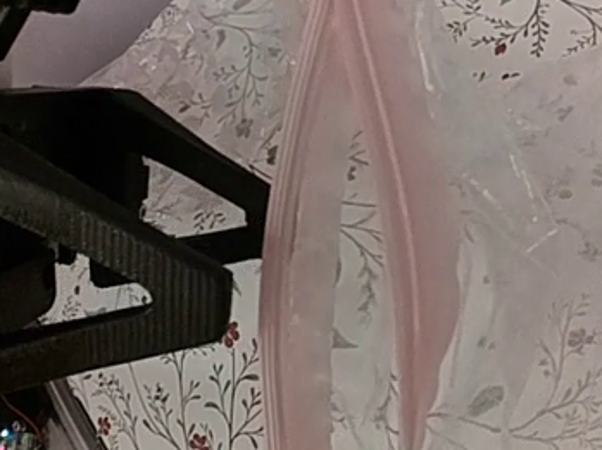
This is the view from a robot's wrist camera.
Operator: Based on this photo, what's the distance between point (157, 7) and point (261, 447) (cm)? Digits only.
Robot: 51.0
Operator: Need depth of point (188, 399) from the camera. (Unit: cm) Digits only.
Robot: 38.1
Operator: What's nearer the camera in this picture, point (361, 421) or point (33, 371)?
Robot: point (33, 371)
Operator: Please report the distance between the lens and point (190, 109). (Unit: cm) Digits only.
Robot: 50.0
